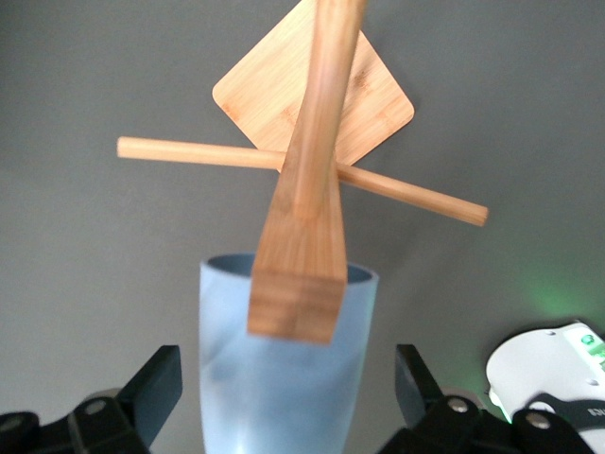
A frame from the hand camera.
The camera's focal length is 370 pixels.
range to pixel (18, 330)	581mm
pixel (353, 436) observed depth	680mm
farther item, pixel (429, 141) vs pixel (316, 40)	pixel (429, 141)
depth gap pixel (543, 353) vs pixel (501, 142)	75mm
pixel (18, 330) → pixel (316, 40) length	707mm
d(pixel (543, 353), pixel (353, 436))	372mm
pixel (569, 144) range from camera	415mm
